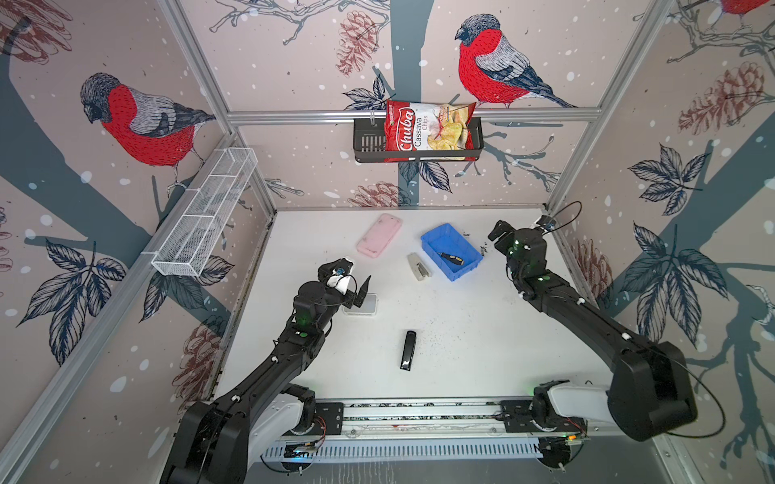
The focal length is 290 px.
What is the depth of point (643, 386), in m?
0.412
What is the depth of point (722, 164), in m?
0.598
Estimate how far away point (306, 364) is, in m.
0.610
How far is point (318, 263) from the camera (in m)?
1.059
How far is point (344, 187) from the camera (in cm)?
120.0
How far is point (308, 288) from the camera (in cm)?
64.0
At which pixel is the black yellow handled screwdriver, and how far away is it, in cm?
(457, 260), 103.6 cm
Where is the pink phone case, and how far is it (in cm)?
(372, 243), 109.9 cm
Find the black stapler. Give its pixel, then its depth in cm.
(406, 361), 80.8 cm
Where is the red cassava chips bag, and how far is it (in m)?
(411, 126), 0.891 m
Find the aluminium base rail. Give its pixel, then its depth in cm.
(481, 418), 75.7 cm
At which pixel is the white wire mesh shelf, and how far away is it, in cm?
(190, 243), 72.5 cm
